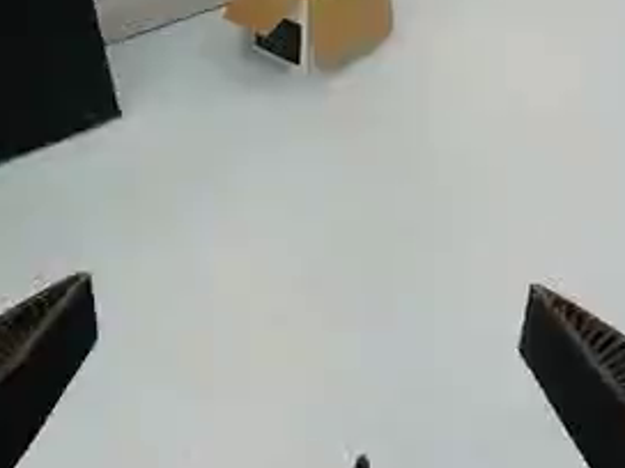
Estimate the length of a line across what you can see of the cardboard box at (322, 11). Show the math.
Actual size ≈ 56.3 cm
Edges: (233, 22), (389, 3)
Size in pixels = √((389 − 233)² + (22 − 3)²) = 157 px
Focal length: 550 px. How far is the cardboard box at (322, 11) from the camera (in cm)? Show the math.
Depth = focal length × actual size / size in pixels = 550 × 56.3 / 157 = 197.2 cm
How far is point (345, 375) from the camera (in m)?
1.051
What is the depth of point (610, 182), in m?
1.499
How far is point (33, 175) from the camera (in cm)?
144.6
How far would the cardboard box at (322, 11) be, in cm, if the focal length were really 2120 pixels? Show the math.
Depth = focal length × actual size / size in pixels = 2120 × 56.3 / 157 = 760.2 cm
